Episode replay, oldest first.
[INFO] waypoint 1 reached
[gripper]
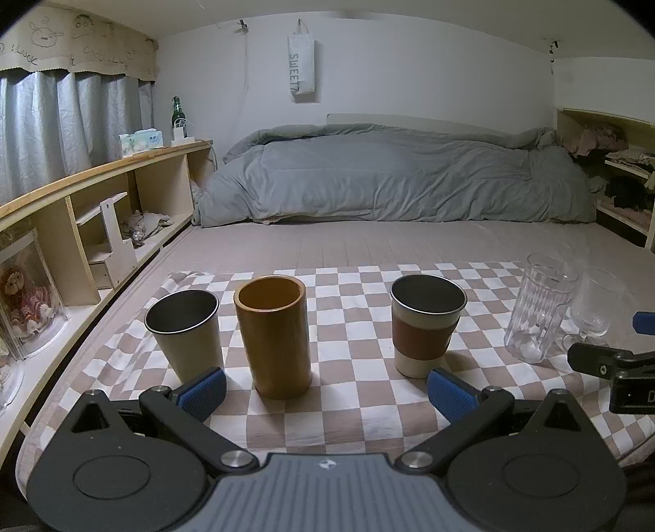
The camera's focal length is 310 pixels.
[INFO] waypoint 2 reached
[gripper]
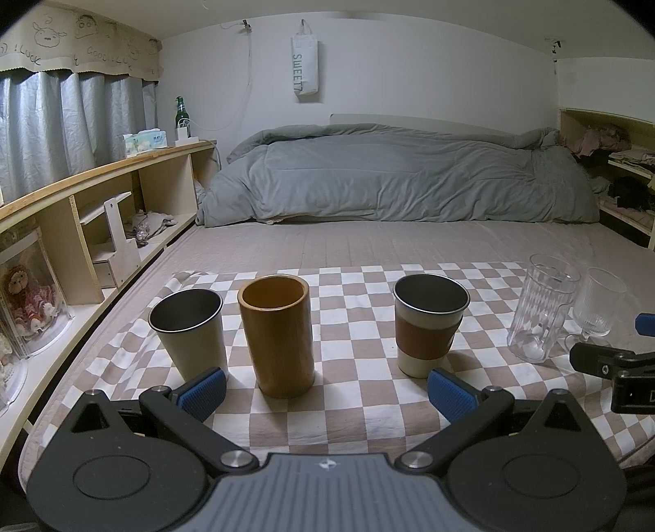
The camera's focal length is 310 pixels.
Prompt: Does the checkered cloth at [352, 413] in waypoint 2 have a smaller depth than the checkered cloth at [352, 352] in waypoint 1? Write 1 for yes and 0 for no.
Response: 1

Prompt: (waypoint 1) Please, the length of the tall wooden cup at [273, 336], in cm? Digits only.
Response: 13.4

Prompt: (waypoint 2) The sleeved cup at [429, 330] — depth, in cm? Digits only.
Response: 29.2

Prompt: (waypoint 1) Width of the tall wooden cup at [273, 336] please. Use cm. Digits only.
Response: 6.5

